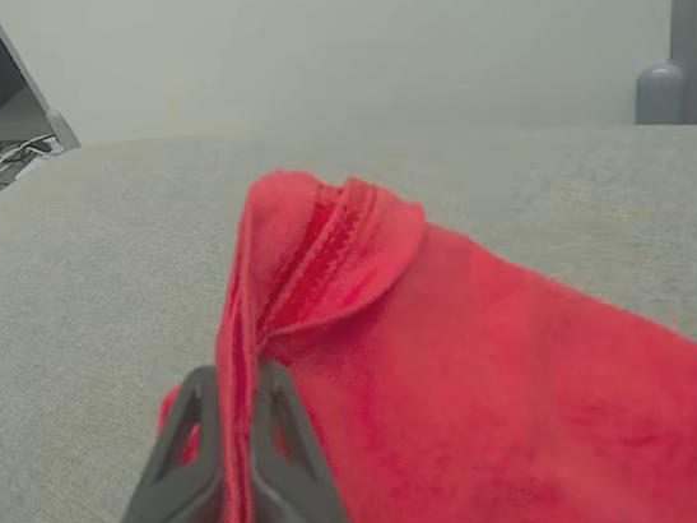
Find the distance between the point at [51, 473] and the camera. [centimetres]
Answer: 25.9
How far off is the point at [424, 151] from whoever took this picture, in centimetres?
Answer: 40.5
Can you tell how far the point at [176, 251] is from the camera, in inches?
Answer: 14.8
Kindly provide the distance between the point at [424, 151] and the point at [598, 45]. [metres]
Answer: 0.350
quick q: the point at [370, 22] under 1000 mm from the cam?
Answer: Yes
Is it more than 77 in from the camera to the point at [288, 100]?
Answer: No
